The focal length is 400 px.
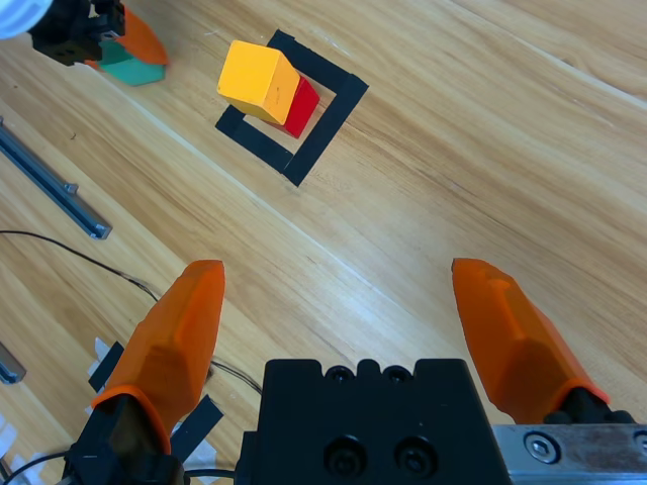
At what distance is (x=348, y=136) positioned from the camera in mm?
330

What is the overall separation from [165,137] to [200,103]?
0.159 feet

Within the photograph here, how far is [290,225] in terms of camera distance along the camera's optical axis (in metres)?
0.342

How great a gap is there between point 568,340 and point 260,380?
0.245 metres

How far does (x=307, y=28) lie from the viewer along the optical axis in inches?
13.47

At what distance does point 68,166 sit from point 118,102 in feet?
0.288

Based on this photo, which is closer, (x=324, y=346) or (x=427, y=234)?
(x=427, y=234)

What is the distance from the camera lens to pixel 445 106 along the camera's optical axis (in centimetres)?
30.9

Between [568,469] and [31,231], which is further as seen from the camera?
[31,231]

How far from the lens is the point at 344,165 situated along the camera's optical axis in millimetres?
330

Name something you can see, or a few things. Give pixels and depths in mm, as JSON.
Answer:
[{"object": "yellow cube", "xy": [258, 82], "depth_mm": 265}, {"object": "metal rail", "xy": [51, 182], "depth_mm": 399}]

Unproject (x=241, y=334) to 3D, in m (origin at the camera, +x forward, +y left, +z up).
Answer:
(0.352, 0.073, -0.075)

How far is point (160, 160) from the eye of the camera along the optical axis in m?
0.381

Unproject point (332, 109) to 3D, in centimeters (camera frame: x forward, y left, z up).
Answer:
(33.4, -0.7, 11.9)

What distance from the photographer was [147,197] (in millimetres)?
384

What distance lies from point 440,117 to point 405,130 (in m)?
0.028

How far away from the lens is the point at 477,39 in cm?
30.3

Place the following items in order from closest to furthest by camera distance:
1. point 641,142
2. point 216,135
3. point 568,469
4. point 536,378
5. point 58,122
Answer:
point 568,469 < point 536,378 < point 641,142 < point 216,135 < point 58,122
